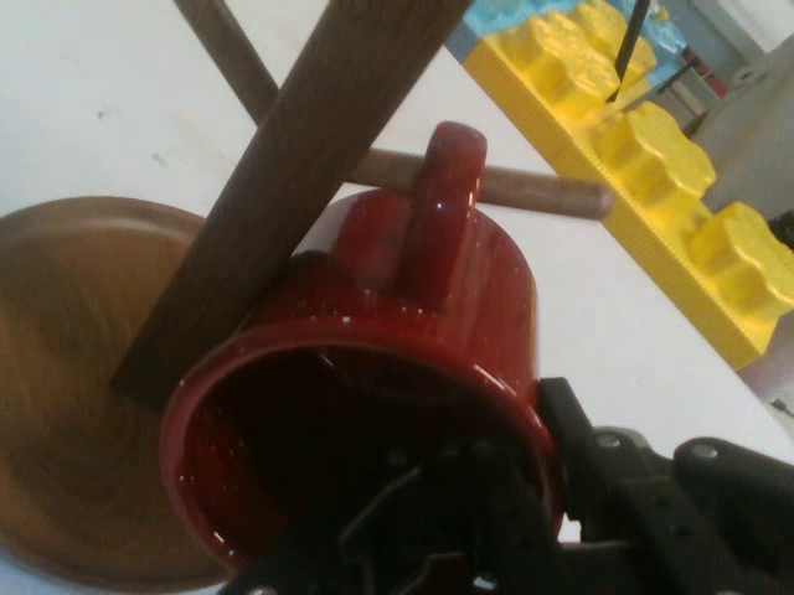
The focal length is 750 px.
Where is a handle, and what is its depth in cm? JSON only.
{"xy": [448, 185], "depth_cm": 15.0}
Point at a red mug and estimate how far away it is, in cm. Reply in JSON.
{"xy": [390, 341], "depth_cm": 13.8}
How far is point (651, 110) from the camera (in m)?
0.828
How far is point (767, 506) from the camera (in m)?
0.128
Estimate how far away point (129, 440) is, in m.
0.244
